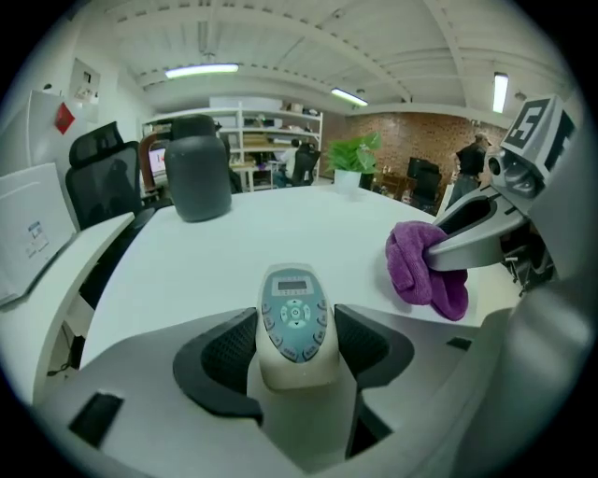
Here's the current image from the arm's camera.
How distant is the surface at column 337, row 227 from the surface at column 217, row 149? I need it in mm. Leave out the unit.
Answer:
290
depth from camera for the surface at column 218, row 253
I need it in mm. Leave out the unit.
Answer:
187
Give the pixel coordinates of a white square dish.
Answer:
not found
